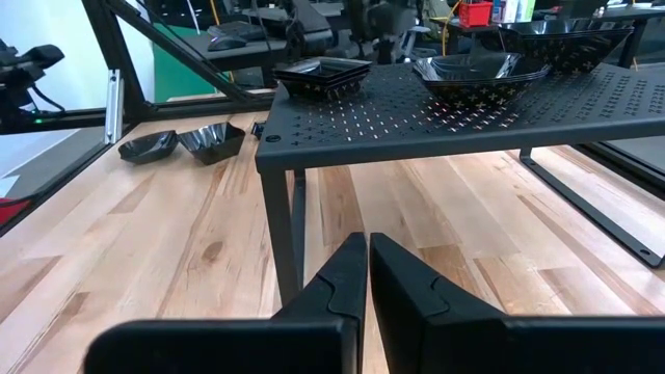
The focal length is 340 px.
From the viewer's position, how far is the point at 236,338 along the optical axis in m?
0.036

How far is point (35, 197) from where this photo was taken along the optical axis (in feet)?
1.472

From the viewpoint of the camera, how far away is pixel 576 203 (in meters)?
0.361

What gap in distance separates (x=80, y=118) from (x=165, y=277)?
24.76 inches

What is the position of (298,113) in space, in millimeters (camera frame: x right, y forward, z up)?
(-29, 254, 56)

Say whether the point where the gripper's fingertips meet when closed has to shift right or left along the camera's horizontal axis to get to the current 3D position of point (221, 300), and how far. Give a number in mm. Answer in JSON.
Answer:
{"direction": "left", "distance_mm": 107}

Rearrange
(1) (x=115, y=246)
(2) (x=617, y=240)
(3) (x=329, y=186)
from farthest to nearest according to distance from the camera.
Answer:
(3) (x=329, y=186) > (1) (x=115, y=246) > (2) (x=617, y=240)

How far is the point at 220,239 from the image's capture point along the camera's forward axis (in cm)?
35.6

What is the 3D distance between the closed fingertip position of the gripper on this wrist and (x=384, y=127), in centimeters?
12.7

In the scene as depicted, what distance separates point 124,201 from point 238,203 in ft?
0.520

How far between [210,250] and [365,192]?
18.8 cm

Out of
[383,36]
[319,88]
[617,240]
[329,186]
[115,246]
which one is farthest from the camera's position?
[383,36]

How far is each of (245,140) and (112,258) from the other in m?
0.300

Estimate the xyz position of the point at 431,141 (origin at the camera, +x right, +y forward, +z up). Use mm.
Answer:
(56, 198, 27)

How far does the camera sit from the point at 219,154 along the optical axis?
513 mm

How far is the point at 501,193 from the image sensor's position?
0.392 m

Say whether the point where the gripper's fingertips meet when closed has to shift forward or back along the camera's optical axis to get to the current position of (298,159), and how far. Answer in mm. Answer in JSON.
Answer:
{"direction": "forward", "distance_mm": 89}

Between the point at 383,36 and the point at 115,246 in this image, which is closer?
the point at 115,246

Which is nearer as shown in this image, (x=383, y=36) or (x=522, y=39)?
(x=522, y=39)

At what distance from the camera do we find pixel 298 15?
551 mm

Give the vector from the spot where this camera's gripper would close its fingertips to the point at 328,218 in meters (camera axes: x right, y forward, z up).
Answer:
(-0.019, 0.265, -0.015)

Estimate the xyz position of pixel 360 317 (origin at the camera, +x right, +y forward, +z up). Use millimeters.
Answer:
(4, 62, -24)

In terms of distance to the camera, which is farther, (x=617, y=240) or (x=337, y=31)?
(x=337, y=31)

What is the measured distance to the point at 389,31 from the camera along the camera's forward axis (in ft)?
1.749

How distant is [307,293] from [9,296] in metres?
0.382

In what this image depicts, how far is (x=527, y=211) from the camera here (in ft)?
1.177
